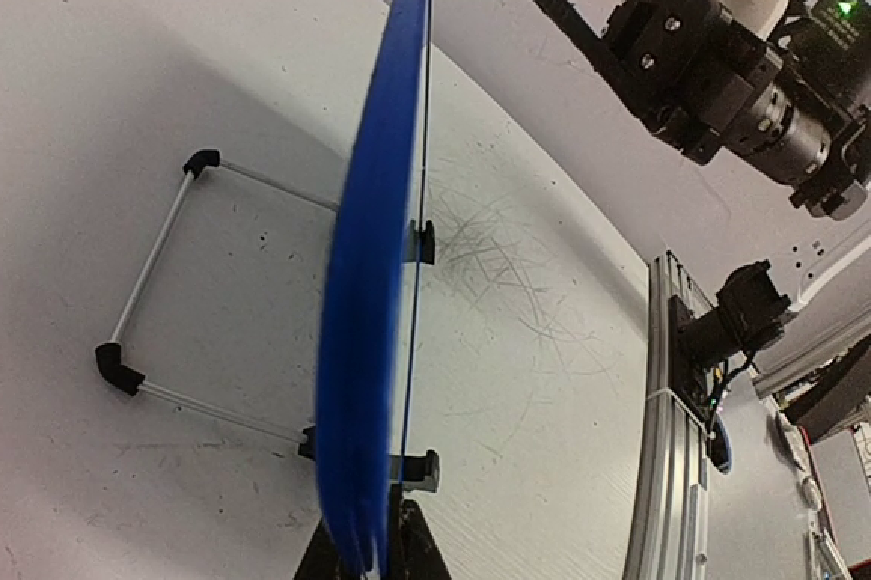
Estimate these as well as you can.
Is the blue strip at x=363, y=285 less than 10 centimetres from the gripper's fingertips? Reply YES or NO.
YES
